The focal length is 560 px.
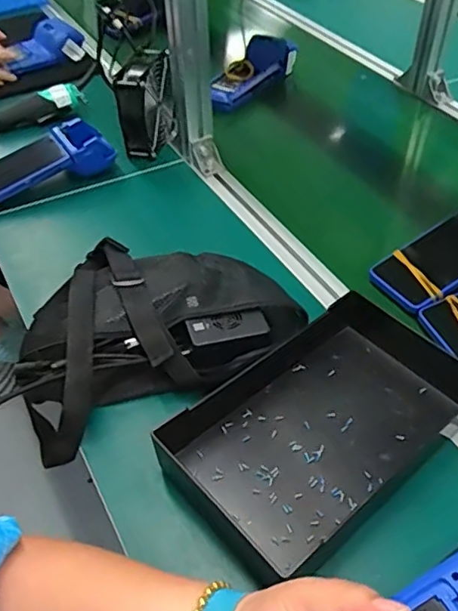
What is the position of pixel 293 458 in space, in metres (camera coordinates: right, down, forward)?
(0.057, 0.136, 0.491)

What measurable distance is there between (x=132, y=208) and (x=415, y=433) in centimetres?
52.5

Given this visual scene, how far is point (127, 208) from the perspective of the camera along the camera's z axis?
2.749 feet

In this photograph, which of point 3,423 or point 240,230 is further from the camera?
point 3,423

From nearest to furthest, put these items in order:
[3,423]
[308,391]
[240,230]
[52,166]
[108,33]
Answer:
[308,391] → [52,166] → [240,230] → [108,33] → [3,423]

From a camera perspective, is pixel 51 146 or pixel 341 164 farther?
pixel 341 164

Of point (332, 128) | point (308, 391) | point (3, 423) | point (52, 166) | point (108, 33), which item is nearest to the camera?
point (308, 391)

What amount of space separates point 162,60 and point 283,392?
546 millimetres

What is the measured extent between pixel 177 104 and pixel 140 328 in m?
0.463

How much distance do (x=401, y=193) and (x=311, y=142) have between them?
221 mm

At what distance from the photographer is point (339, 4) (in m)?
1.462

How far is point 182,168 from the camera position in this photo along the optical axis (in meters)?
0.858

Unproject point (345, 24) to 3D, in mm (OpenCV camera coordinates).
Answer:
(298, -715, 1480)

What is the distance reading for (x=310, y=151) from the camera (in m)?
1.154

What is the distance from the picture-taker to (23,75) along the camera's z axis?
3.390ft

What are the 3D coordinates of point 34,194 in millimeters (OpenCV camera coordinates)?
(-261, -148, 780)

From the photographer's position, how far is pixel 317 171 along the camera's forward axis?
1.181 meters

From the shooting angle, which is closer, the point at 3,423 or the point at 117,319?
the point at 117,319

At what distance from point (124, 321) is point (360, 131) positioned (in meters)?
0.811

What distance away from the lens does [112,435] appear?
1.725 feet

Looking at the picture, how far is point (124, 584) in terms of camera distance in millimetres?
358

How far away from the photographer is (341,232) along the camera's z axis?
124.9 cm

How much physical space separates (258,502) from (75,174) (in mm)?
540
